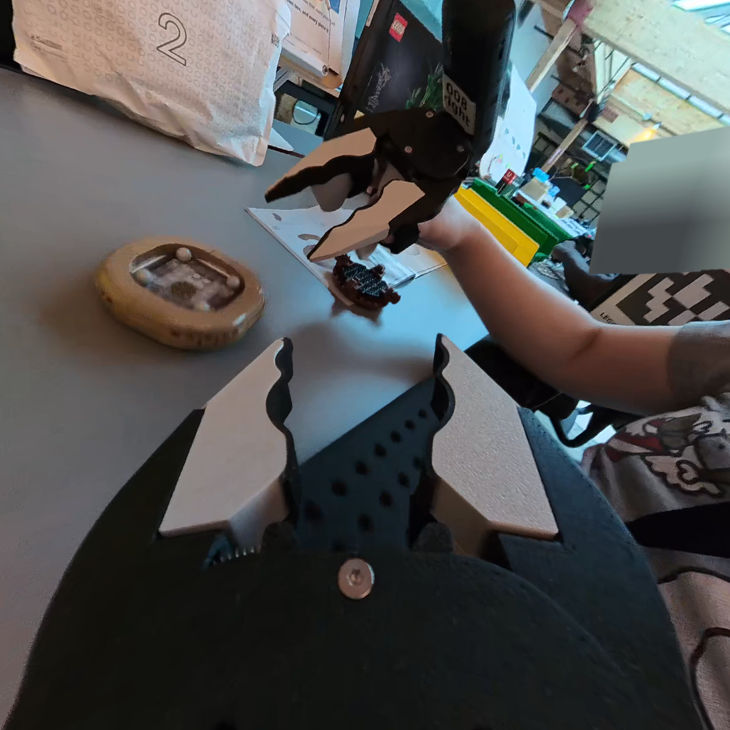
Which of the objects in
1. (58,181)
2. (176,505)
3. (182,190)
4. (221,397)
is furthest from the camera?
(182,190)

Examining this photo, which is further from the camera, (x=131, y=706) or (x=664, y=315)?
(x=664, y=315)

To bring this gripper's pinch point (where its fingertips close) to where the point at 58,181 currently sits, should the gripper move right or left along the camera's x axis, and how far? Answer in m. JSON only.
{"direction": "left", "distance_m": 0.247}

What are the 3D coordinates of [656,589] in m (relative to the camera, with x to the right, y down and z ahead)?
(0.050, 0.039, 0.053)

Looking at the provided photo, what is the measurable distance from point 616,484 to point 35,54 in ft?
2.266

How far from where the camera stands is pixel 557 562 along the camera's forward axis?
0.056 meters

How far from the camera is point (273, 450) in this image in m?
0.078

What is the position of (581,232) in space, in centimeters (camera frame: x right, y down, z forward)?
(196.0, -119.8, 277.8)

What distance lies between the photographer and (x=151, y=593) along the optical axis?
5.2cm

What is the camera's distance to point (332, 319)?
315 mm

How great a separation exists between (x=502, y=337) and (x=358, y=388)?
226 mm

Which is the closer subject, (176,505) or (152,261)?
(176,505)

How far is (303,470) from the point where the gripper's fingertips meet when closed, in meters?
0.085

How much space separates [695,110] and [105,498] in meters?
7.972

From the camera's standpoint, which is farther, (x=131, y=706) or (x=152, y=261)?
(x=152, y=261)

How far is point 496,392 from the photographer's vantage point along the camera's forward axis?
0.318ft

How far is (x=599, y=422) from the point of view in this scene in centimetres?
105.5

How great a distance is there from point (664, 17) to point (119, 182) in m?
7.407

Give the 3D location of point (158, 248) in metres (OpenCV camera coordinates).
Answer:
(-0.146, -0.082, 0.217)

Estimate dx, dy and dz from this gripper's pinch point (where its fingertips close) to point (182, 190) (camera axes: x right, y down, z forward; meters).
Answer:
(-0.195, -0.173, 0.176)

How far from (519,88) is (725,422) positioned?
1.741 meters

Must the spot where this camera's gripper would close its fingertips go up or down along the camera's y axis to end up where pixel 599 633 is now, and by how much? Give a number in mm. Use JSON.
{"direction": "down", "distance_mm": 56}

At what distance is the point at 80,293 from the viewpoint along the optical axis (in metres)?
0.197

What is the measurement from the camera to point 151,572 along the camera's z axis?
0.179 feet

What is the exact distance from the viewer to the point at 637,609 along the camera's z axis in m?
0.050

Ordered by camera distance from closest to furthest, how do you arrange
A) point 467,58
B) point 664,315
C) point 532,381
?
point 467,58
point 532,381
point 664,315

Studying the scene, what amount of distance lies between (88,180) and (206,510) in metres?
0.347
